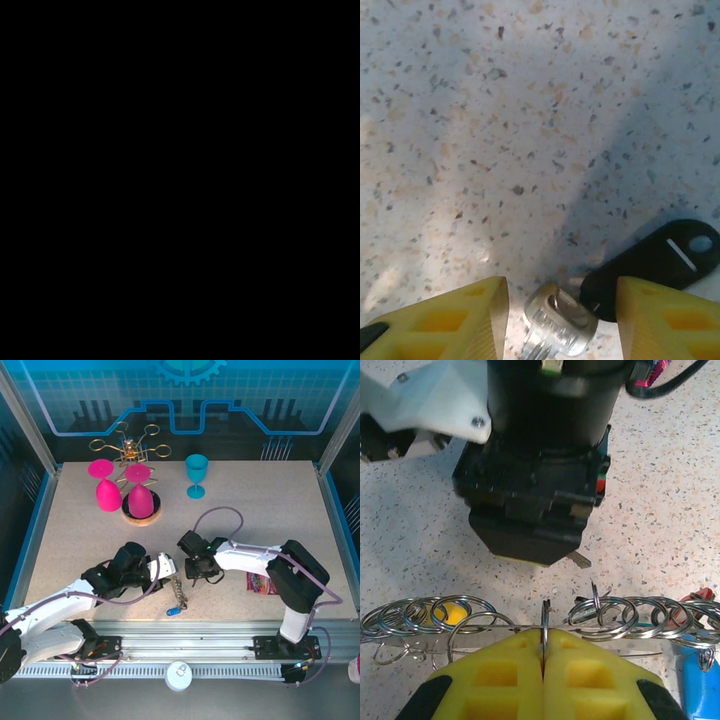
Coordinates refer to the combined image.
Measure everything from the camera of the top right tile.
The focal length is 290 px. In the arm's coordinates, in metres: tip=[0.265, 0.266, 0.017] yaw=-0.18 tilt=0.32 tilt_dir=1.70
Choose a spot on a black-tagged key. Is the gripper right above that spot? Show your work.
Black-tagged key: at (658, 264)
Going straight down, the gripper lands at: (564, 281)
Gap right in the image ≈ 0.030 m
Gap up in the image ≈ 0.009 m
Image right, in the arm's axes = (cos(yaw), sin(yaw)) = (cos(-0.18), sin(-0.18)) = (0.984, -0.179)
Image up, in the arm's axes = (-sin(yaw), cos(yaw)) = (0.179, 0.984)
Move = gap right * image right + gap up * image up = 0.030 * (0.984, -0.179) + 0.009 * (0.179, 0.984) = (0.031, 0.003) m
Goal = tip + move = (0.265, 0.266) + (0.031, 0.003) = (0.296, 0.269) m
Length of the move = sqrt(0.031^2 + 0.003^2) = 0.031 m
Lined up (within 0.02 m)? 0.031 >= 0.02, so no
